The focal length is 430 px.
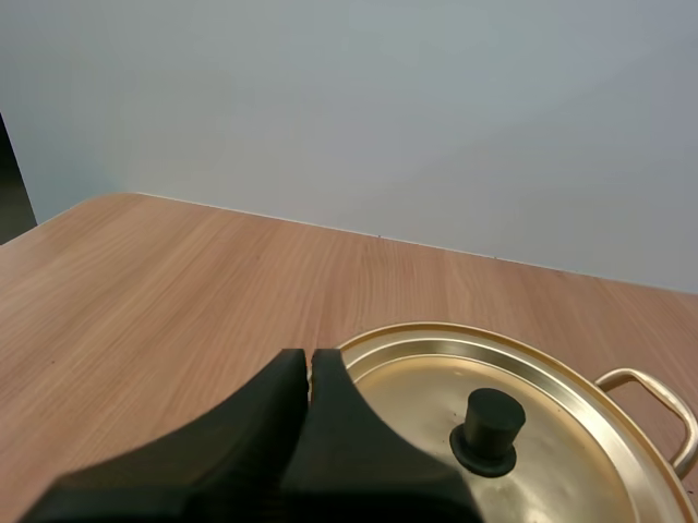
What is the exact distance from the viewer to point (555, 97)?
1.313 feet

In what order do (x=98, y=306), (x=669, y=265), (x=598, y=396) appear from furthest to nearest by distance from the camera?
(x=669, y=265)
(x=98, y=306)
(x=598, y=396)

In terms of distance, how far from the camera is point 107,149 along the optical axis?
48.1 cm

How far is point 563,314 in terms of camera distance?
41.1 centimetres

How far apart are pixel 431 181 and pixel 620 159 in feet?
0.617

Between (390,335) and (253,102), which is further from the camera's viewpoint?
(253,102)

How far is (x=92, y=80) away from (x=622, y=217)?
0.581 meters

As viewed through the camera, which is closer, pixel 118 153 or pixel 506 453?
pixel 506 453

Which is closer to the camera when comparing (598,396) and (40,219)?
(598,396)

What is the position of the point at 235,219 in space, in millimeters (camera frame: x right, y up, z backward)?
(-139, 47, -485)

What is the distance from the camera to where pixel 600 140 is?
0.415 metres

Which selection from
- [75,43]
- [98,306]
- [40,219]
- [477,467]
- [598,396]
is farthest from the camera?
[40,219]

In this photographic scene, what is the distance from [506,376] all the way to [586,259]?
311 mm

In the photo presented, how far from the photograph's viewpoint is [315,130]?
0.443 metres

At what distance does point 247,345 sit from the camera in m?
0.316

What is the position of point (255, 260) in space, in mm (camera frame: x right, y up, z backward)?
(-99, 0, -418)

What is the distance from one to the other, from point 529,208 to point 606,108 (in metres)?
0.118

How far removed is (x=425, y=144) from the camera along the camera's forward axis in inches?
17.22

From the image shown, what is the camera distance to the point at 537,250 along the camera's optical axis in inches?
18.95

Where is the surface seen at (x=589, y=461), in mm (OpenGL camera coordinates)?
(109, -94, -196)

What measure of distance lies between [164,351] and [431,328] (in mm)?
190

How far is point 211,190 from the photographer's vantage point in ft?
1.615

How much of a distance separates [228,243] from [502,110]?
1.000ft
